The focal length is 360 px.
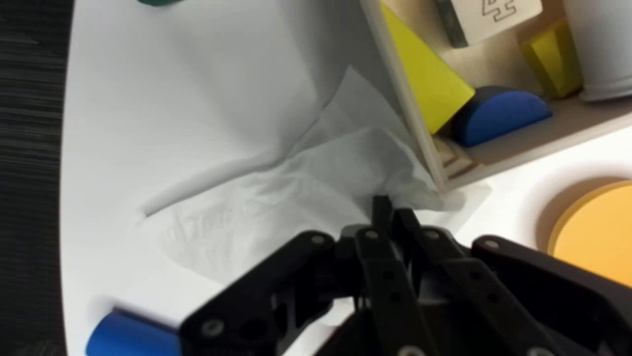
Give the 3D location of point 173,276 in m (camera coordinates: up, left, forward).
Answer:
(-0.065, 0.097, 0.241)

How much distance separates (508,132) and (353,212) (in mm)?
81

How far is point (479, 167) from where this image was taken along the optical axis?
0.461ft

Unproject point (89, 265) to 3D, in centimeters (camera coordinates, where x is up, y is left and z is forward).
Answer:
(-5.9, 15.6, 24.8)

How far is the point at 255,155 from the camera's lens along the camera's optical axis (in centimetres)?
20.9

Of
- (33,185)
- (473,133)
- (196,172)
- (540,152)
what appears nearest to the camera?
(540,152)

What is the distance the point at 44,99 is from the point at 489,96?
4.016ft

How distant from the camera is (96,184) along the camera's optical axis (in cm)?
22.9

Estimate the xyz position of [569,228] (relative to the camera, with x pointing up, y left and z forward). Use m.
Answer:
(-0.024, -0.124, 0.179)

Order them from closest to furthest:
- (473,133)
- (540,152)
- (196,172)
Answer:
(540,152) < (473,133) < (196,172)

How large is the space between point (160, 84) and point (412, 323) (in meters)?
0.187

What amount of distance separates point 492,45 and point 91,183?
0.243 m

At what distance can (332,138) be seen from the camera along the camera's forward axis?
19.5 cm

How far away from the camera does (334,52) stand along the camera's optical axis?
18.7 cm

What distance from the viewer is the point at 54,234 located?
1.156 m

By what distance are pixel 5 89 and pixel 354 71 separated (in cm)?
125.2

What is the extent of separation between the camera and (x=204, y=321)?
0.086m

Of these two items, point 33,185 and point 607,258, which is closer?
point 607,258

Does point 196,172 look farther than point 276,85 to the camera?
Yes

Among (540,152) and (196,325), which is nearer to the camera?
(196,325)

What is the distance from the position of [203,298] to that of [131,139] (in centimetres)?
11.3

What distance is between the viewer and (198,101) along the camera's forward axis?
0.671 ft

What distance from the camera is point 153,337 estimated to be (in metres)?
0.233
